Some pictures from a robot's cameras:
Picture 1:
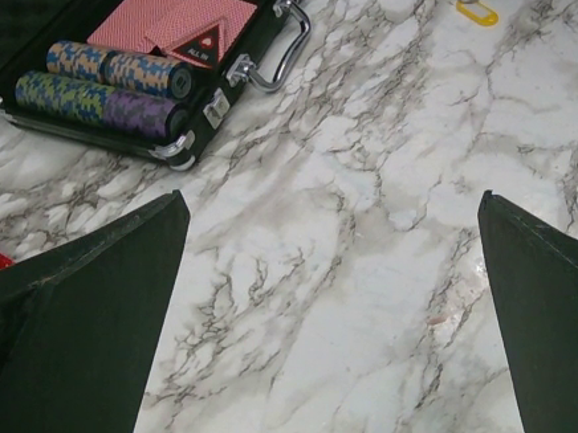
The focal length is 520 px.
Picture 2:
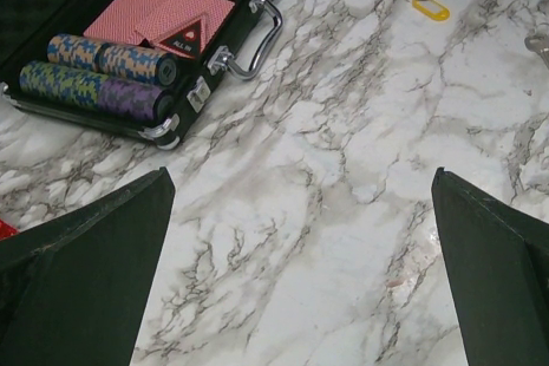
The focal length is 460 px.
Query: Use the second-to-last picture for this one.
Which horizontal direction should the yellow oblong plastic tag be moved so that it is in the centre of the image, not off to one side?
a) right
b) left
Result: b
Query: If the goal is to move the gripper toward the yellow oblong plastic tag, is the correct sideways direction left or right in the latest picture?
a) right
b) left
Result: a
